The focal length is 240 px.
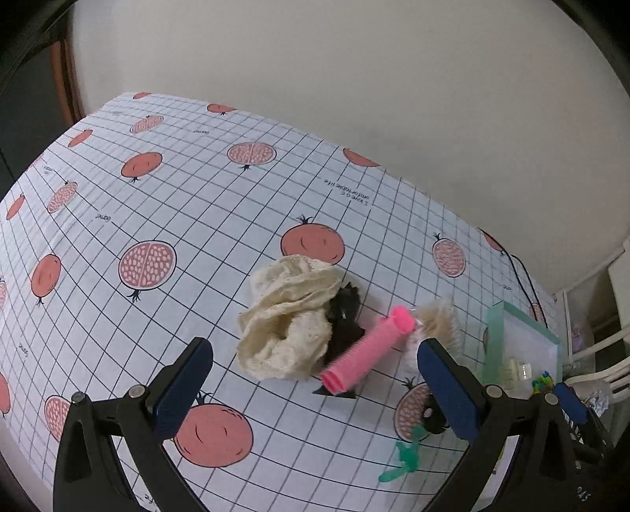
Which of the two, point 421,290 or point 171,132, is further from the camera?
point 171,132

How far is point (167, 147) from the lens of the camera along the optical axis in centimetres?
29.2

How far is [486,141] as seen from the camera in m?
0.296

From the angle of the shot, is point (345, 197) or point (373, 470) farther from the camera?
point (345, 197)

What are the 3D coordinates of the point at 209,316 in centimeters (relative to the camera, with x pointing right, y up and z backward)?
(-9.5, -4.1, -20.3)

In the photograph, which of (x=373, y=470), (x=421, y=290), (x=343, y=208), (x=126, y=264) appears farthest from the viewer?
(x=343, y=208)

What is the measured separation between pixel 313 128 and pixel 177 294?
39.8 centimetres

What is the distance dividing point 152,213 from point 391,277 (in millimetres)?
293

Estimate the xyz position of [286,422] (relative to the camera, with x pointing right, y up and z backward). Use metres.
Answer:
(-0.023, -0.127, -0.176)

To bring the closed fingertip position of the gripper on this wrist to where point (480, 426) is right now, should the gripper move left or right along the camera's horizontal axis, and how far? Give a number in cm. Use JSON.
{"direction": "right", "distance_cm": 5.4}

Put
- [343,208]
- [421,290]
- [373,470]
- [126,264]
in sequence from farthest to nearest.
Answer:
[343,208], [421,290], [126,264], [373,470]

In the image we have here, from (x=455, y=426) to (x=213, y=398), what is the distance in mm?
181

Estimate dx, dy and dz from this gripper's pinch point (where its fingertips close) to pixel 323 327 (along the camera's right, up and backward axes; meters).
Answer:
(0.007, -0.005, -0.041)

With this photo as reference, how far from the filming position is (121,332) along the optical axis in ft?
0.562

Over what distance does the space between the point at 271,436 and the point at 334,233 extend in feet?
0.727

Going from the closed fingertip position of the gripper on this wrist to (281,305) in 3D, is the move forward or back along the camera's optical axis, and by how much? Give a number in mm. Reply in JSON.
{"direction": "forward", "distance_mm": 42}

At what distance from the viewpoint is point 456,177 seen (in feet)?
1.258

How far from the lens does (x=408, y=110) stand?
0.328m

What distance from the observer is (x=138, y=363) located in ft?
0.541

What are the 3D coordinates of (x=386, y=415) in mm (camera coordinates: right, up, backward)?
(69, -137, -194)

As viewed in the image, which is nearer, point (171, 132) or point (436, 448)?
point (436, 448)

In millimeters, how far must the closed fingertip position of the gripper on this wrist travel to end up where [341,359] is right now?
47

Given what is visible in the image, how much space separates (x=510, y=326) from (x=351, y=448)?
294 millimetres

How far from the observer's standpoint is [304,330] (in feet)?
0.545

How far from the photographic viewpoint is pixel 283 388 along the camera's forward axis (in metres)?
0.189

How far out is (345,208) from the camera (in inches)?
11.80

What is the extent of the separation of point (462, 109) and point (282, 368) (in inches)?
17.60
